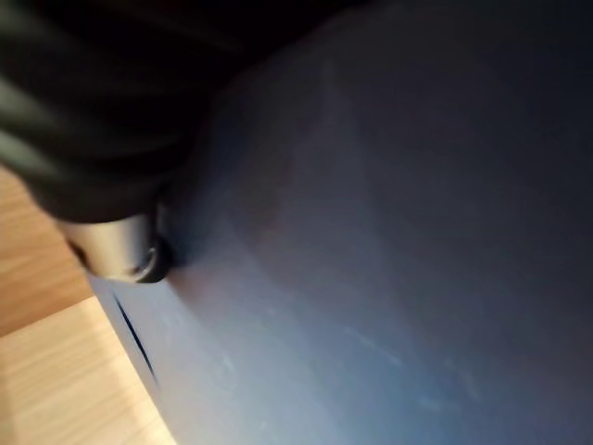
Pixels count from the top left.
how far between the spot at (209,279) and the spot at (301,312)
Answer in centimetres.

My estimate is 3.5 cm.

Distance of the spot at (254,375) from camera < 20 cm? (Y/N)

Y

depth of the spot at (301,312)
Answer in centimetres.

Somewhere near 6.5 cm.

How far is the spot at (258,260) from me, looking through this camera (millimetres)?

Close to 69 mm.

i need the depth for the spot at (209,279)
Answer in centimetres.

It's about 8.8 cm away.

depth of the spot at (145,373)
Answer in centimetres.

About 18.2 cm.

